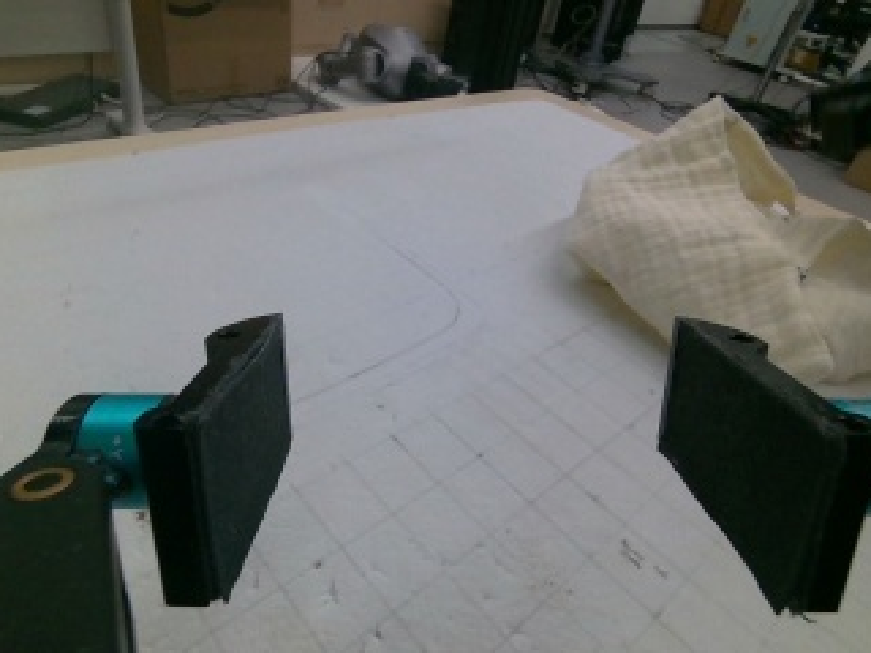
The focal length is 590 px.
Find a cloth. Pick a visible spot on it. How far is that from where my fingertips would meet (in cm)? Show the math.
Where the fingertips would meet: pixel (473, 359), depth ≈ 11.2 cm
Cloth: pixel (728, 246), depth ≈ 26.2 cm
Forward = object depth - fingertip depth = 26.2 - 11.2 = 15.0 cm
Right of the fingertips ≈ 12.8 cm
Down from the fingertips ≈ -4.2 cm
Distance = sqrt(forward^2 + right^2 + down^2) = sqrt(15.0^2 + 12.8^2 + (-4.2)^2) = 20.2 cm
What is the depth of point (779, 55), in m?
3.297
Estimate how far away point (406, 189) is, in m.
0.376
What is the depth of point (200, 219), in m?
0.306
